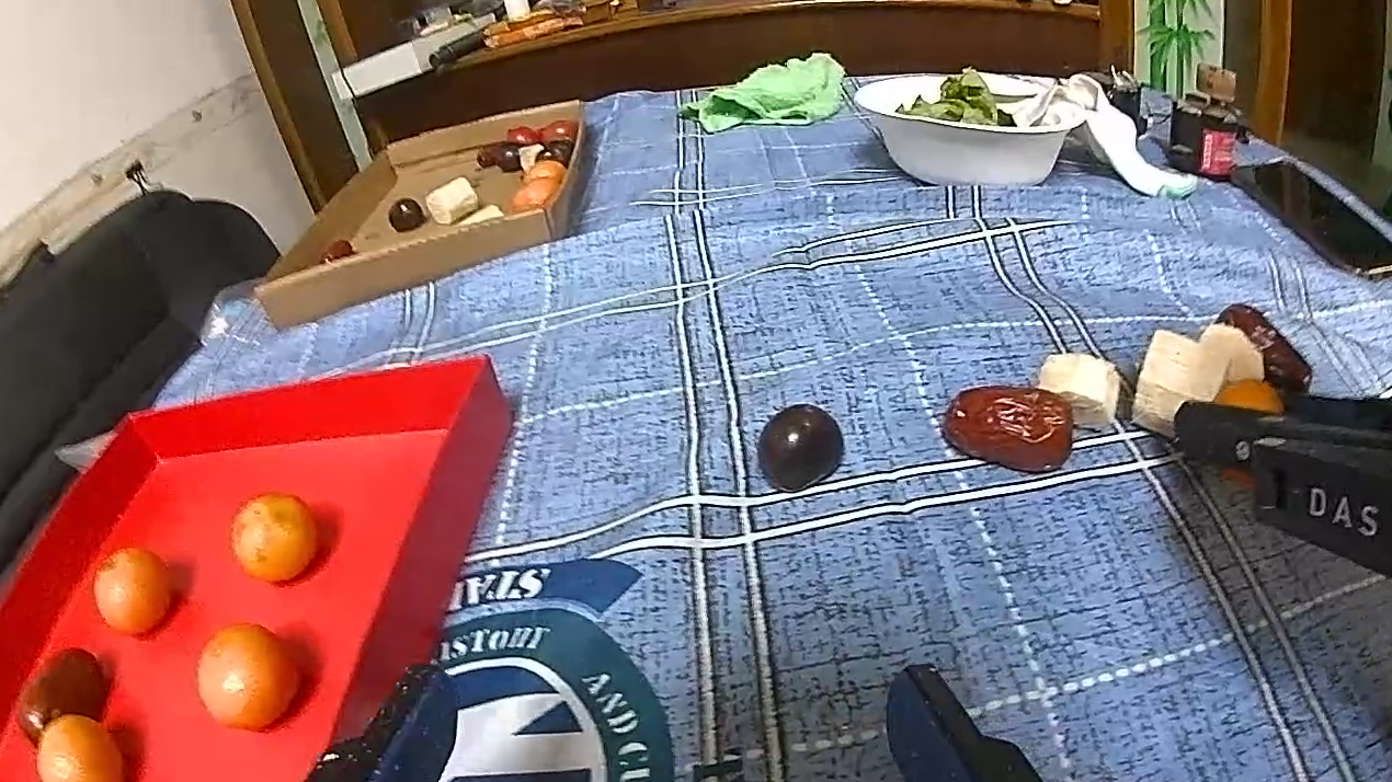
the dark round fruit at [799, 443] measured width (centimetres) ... 3
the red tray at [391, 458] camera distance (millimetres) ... 264
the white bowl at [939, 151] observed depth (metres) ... 0.34
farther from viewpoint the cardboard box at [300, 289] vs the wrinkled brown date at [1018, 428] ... cardboard box
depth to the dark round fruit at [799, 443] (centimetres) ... 20
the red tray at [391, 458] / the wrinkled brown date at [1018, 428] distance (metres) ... 0.24
